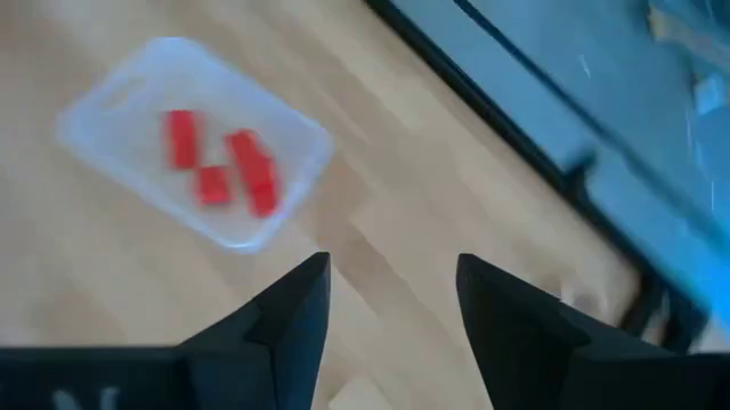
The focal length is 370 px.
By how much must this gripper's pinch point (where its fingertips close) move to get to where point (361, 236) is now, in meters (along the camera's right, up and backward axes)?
(-0.017, -0.017, -0.305)

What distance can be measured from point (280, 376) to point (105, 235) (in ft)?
1.269

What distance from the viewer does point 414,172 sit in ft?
1.493

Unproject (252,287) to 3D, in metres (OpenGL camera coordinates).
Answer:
(-0.116, -0.085, -0.374)

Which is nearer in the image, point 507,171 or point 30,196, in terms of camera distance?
point 30,196

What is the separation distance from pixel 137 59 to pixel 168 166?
14.4 centimetres

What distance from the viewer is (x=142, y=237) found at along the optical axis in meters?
0.367

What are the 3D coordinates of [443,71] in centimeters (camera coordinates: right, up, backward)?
(10.6, 18.5, -51.0)

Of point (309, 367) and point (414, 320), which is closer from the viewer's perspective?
point (309, 367)

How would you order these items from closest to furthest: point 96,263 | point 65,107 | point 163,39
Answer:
point 96,263 < point 65,107 < point 163,39

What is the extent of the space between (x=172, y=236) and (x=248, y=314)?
0.354 metres

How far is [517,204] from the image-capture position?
1.539ft

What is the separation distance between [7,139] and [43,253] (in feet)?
0.423

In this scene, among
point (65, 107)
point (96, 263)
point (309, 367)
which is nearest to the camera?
point (309, 367)

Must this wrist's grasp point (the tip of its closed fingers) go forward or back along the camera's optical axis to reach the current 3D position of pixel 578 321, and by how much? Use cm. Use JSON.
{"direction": "back", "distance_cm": 4.5}

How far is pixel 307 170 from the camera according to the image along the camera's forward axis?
0.427m

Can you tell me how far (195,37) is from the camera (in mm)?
454

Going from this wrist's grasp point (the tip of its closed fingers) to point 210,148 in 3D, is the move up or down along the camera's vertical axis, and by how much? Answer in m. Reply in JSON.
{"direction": "up", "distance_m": 0.081}

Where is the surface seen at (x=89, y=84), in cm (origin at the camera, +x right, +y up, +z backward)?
(-30.9, 13.3, -40.6)

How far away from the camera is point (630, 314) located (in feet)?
1.464

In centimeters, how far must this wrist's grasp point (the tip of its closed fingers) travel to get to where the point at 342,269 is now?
29.5

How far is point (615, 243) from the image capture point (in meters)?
0.480

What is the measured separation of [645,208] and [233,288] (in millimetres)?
557

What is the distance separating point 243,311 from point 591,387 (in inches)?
2.29

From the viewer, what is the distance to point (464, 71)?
1.696 ft

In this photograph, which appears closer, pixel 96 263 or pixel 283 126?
pixel 96 263

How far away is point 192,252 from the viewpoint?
14.67 inches
